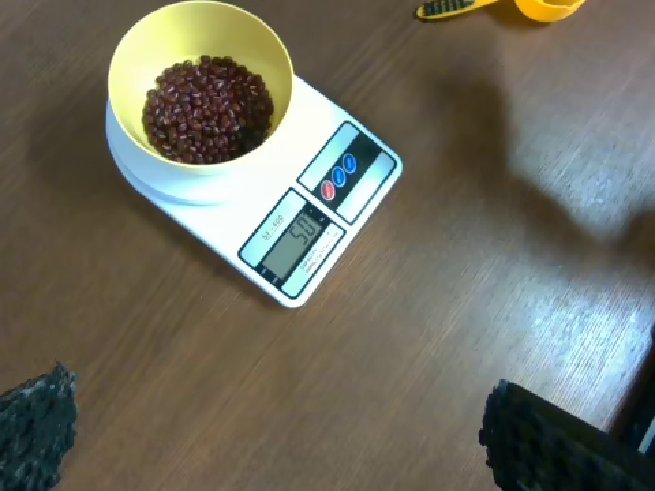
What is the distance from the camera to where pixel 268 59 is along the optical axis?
31.2 centimetres

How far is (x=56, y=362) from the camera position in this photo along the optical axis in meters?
0.305

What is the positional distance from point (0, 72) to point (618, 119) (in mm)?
548

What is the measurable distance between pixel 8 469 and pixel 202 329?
0.261 m

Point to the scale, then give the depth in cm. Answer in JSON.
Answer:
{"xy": [314, 205], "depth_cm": 34.3}

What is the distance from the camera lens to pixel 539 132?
16.29 inches

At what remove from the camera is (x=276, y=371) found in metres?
0.330

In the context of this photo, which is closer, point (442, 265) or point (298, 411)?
point (298, 411)

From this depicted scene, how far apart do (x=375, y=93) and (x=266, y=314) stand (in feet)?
0.704

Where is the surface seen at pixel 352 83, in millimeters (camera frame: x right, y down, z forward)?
(22, -142, 394)

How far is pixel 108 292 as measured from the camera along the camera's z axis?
32.2cm

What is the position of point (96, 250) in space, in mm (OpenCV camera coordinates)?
(-178, 4, 327)

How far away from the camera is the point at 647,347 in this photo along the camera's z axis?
0.386 meters

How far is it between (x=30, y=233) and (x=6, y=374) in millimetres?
105

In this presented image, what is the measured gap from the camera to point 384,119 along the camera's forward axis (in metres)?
0.391

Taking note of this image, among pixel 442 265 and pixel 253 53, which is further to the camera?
pixel 442 265

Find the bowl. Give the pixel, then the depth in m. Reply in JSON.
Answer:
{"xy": [259, 49], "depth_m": 0.313}

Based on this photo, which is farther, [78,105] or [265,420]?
[78,105]

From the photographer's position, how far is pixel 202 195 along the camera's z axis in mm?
313
